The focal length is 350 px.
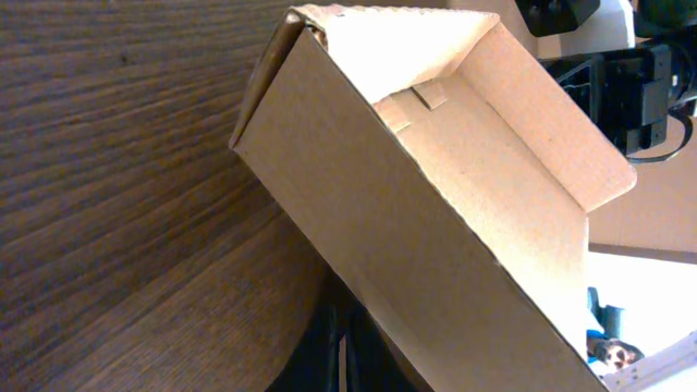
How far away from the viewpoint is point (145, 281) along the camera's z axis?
0.095m

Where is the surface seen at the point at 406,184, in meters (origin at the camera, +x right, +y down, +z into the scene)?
(0.012, -0.003, 0.076)

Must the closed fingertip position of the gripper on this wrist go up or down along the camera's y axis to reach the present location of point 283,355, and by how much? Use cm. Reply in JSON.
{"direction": "down", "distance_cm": 2.9}

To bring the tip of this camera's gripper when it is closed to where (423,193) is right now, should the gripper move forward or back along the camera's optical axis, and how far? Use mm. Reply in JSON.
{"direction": "back", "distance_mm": 21}

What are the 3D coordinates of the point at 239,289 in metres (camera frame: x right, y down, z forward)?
(-0.038, 0.031, 0.120)

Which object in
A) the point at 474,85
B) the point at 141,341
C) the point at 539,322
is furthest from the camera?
the point at 474,85

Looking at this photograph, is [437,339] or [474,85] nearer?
[437,339]

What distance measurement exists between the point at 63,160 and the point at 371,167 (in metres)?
0.069

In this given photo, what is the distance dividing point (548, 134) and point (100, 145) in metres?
0.225

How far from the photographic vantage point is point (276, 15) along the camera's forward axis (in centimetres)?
12.9

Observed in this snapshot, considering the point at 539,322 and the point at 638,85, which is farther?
the point at 638,85

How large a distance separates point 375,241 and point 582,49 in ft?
0.865

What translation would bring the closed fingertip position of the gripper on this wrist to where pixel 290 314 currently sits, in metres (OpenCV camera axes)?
(-0.023, 0.013, 0.046)

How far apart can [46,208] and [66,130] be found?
0.71 inches

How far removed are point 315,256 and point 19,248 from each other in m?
0.098

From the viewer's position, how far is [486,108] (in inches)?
8.58

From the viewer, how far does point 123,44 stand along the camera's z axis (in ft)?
0.287

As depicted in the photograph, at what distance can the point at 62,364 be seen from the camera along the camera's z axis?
8.0 centimetres

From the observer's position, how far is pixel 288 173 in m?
0.088

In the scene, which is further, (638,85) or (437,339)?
(638,85)

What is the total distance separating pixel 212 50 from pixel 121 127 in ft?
0.124

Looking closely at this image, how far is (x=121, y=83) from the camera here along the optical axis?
0.088m

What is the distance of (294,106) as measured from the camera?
8.0 centimetres

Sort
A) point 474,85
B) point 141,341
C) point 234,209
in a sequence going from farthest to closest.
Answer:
point 474,85
point 234,209
point 141,341

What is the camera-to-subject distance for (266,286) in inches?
5.13

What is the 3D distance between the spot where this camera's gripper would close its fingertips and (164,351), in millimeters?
53

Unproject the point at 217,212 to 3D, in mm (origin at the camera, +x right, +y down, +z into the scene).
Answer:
(-42, 5, 112)
